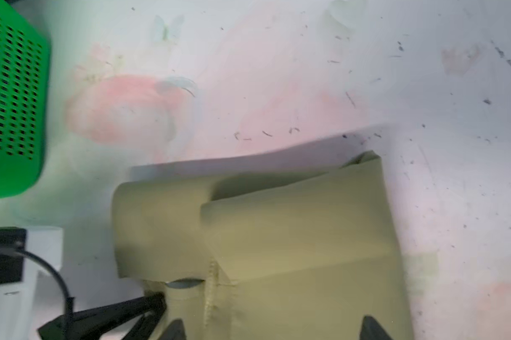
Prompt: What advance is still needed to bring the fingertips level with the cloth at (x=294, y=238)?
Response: 10.0cm

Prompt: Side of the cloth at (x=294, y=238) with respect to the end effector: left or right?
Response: right

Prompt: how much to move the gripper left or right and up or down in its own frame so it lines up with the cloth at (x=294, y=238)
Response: 2.1cm to the right, 4.7cm down

